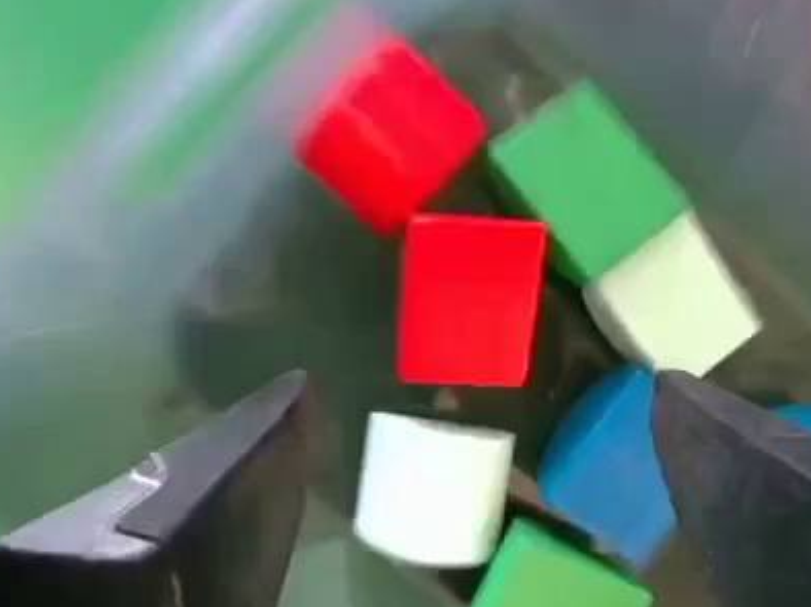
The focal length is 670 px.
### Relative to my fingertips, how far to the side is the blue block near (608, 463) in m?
0.029 m to the right

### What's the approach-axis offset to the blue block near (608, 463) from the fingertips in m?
around 0.034 m

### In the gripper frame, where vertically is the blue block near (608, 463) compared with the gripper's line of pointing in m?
0.034 m down

